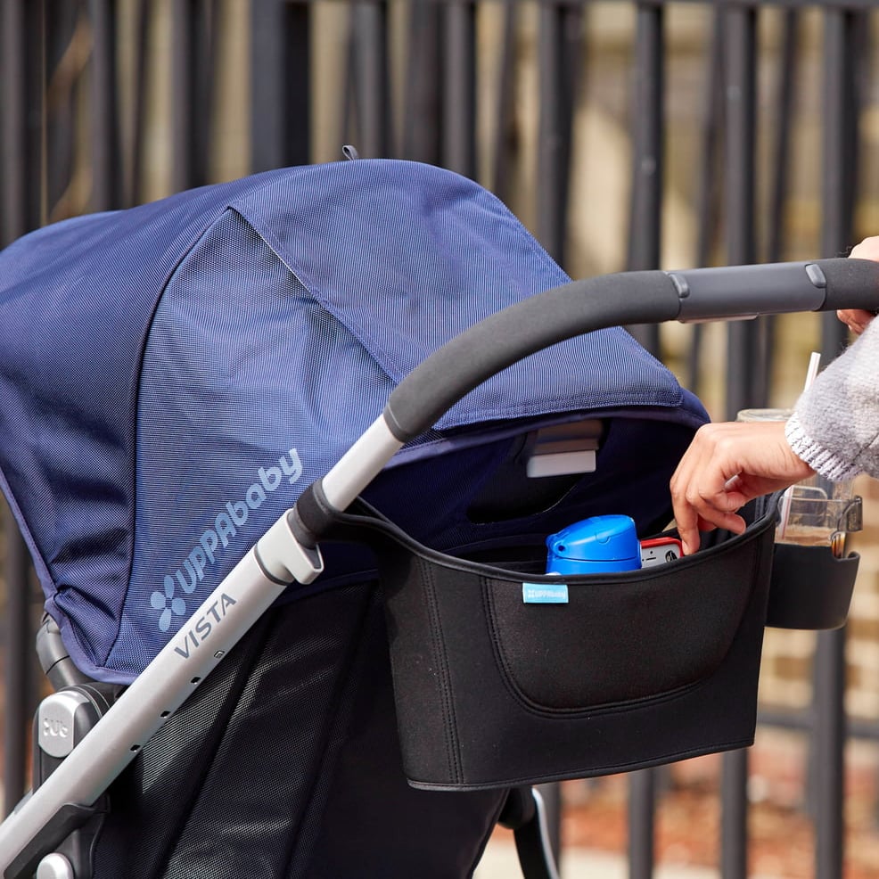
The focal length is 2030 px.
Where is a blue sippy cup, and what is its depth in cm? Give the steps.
Position in the image: (595, 546)
Opposite edges: (546, 554), (637, 539)
Apparent span = sqrt((637 - 546)**2 + (554 - 539)**2) = 92 px
Physical span ~ 7.4 cm
Depth = focal length * physical span / apparent span = 2030 * 7.4 / 92 = 163.3 cm
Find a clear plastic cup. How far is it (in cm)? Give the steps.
Position in the image: (812, 502)
Opposite edges: (757, 409), (842, 554)
Apparent span = sqrt((842 - 757)**2 + (554 - 409)**2) = 168 px
Physical span ~ 15.7 cm
Depth = focal length * physical span / apparent span = 2030 * 15.7 / 168 = 189.7 cm
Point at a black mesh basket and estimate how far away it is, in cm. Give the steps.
Position in the image: (570, 658)
Opposite edges: (395, 669), (759, 651)
Apparent span = sqrt((759 - 395)**2 + (669 - 651)**2) = 364 px
Physical span ~ 28.8 cm
Depth = focal length * physical span / apparent span = 2030 * 28.8 / 364 = 160.6 cm
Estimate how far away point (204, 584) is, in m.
1.681
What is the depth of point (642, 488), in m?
1.795
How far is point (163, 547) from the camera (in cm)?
171.9
